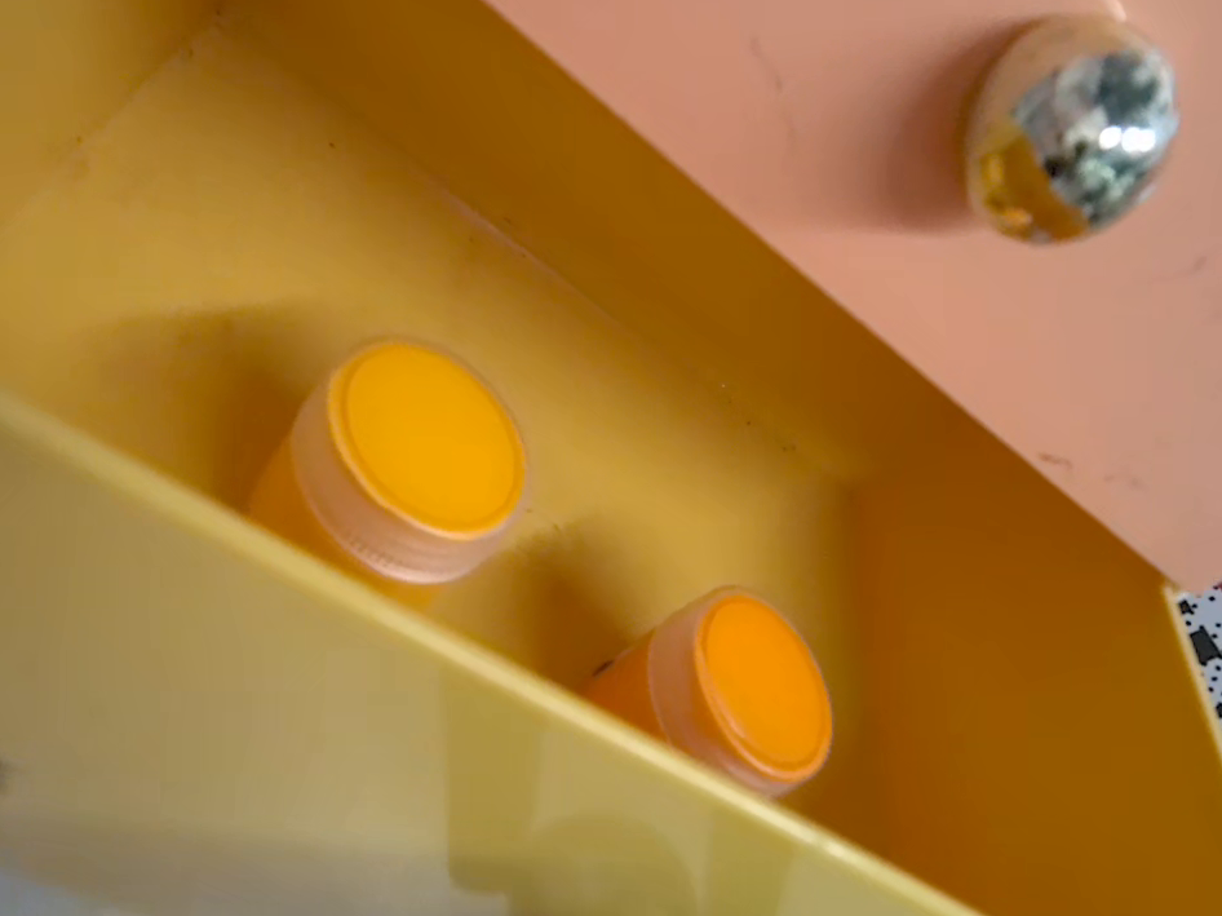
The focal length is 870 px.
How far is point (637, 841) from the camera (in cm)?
7.7
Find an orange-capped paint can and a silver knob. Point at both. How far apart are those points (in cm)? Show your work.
Orange-capped paint can: pixel (716, 682), depth ≈ 13.6 cm
Silver knob: pixel (1068, 133), depth ≈ 9.5 cm
Offset across the image ≈ 7.0 cm
Depth offset = 13.6 - 9.5 = 4.1 cm
Total distance = sqrt(offset across the image^2 + depth offset^2) = sqrt(7.0^2 + 4.1^2) = 8.1 cm
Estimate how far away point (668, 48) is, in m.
0.104
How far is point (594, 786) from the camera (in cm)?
7.1
